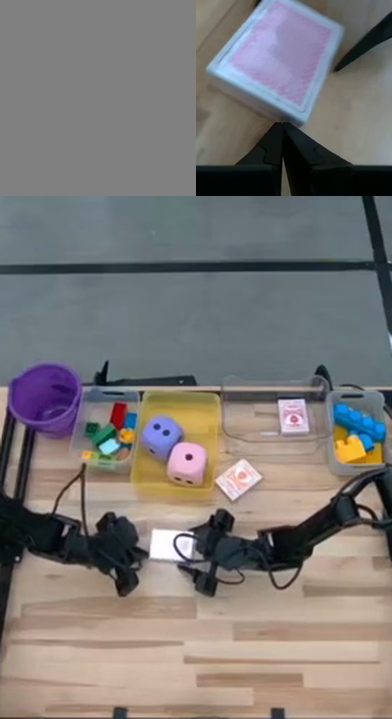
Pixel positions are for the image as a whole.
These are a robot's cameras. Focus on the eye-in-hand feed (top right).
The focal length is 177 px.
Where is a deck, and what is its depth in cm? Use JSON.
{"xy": [275, 57], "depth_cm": 11.3}
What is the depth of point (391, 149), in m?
0.13
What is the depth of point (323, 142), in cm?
11.8
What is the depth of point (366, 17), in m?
0.18
